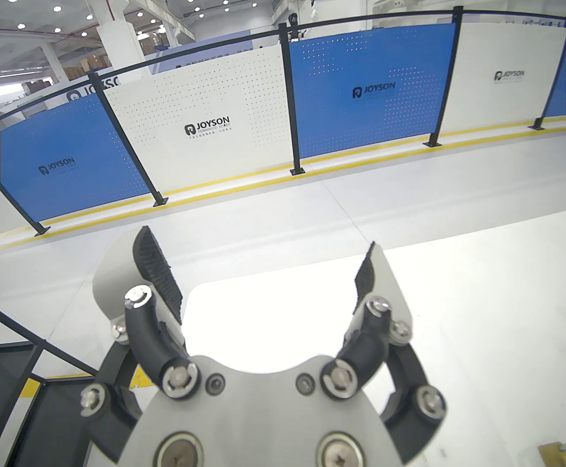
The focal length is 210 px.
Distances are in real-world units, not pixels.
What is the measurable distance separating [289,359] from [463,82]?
9.317 feet

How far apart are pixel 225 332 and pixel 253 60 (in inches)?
76.60

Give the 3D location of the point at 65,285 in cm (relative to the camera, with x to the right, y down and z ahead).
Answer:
(-152.5, 37.1, 150.5)

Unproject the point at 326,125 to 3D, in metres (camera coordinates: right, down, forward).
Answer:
(0.546, -1.027, 1.938)

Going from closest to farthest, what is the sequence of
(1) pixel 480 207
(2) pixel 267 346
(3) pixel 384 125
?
1. (2) pixel 267 346
2. (1) pixel 480 207
3. (3) pixel 384 125

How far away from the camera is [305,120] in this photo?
1.890m

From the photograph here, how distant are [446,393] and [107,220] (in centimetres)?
262.7

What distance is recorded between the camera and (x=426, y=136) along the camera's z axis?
211.9 centimetres

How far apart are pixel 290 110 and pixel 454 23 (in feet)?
5.044

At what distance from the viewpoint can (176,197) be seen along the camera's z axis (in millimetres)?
2164

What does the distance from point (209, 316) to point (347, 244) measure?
3.628 ft

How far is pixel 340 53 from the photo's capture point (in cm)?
160.4

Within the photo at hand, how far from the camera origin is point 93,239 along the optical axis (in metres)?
1.875

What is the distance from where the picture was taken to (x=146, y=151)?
6.293ft

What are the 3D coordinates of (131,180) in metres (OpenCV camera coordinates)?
(-1.365, -0.557, 2.072)

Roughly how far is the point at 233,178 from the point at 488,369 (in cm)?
218.4

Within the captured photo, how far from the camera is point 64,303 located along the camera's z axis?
1.368 m

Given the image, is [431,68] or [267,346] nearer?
[267,346]

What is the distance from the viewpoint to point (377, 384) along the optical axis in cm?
29.1

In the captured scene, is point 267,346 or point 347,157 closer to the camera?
point 267,346

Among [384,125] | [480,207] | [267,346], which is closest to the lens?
[267,346]

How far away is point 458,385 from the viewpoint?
0.267m
